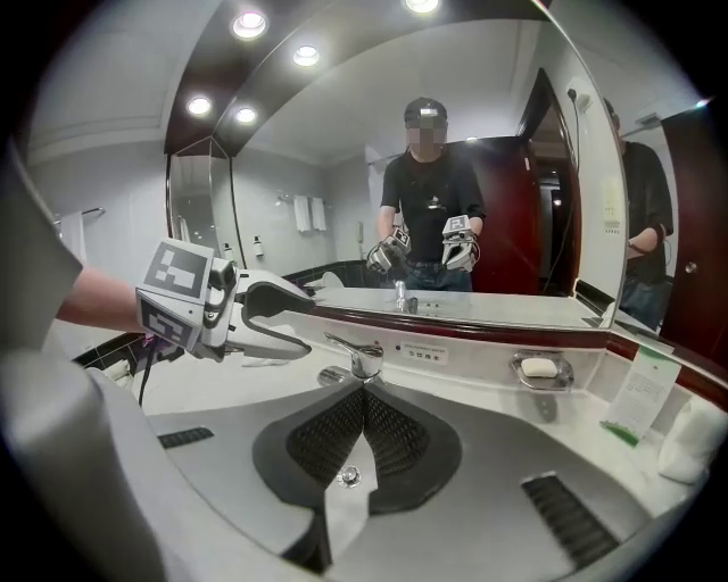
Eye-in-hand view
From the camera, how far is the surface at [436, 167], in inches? 27.5 inches
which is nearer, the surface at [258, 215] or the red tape I can't answer that: there isn't a red tape in the photo.
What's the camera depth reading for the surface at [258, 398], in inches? 12.1 inches
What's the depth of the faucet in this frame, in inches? 10.4 inches
